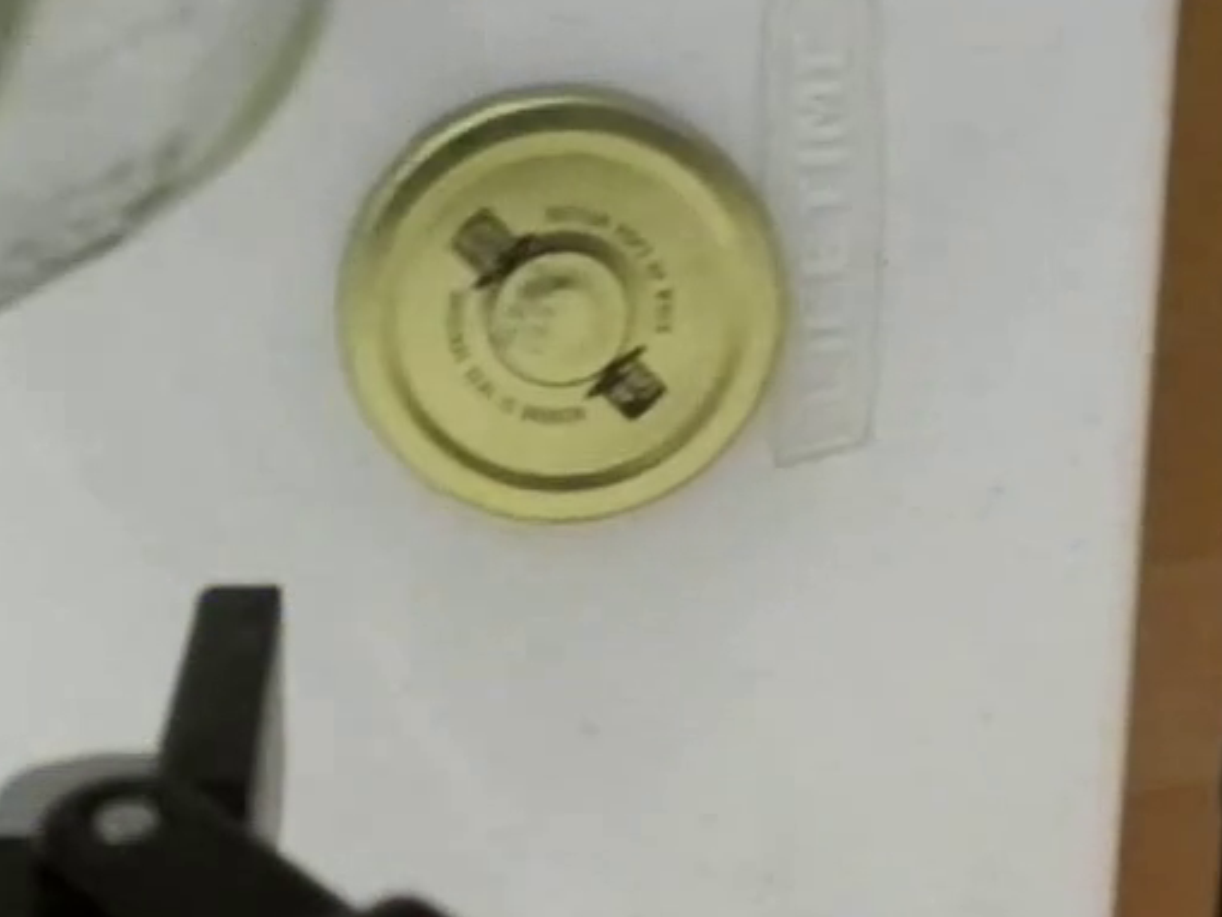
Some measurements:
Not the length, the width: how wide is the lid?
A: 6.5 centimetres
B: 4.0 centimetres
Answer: A
